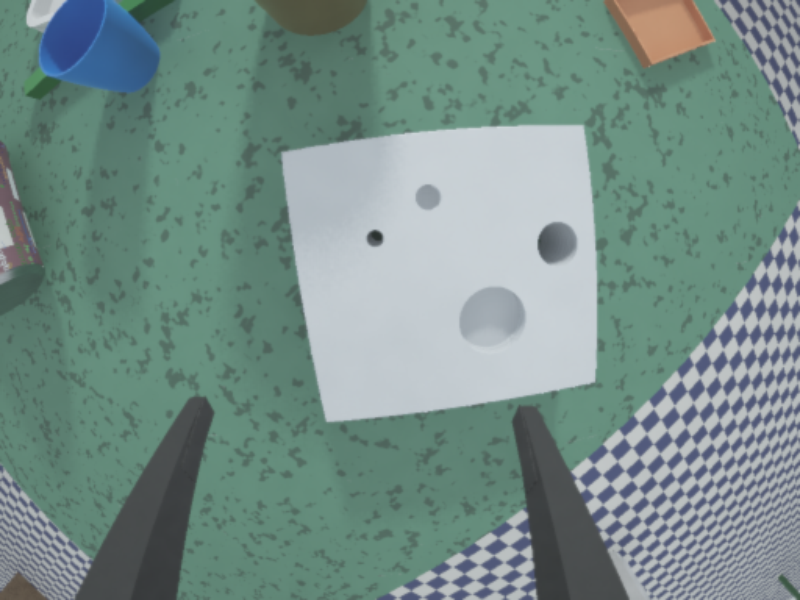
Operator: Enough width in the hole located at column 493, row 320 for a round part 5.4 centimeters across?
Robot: No
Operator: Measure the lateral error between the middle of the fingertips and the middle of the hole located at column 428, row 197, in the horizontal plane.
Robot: 7.6 centimeters
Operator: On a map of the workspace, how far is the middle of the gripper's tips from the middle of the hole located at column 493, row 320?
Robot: 5.8 centimeters
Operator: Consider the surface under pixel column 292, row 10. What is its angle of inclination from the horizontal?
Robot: 82 degrees
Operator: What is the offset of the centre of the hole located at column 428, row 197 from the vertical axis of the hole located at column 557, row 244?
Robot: 5.9 centimeters
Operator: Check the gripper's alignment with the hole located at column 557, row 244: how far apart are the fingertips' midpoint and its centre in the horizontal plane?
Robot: 9.9 centimeters
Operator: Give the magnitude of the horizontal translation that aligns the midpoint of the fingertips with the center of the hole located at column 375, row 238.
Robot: 5.5 centimeters
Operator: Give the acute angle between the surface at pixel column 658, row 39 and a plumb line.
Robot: 90 degrees
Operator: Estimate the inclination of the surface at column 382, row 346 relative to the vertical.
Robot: 90 degrees
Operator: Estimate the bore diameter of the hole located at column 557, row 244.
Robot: 2.0 centimeters
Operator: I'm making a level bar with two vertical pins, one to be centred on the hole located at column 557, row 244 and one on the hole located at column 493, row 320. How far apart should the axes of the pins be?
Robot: 4.4 centimeters
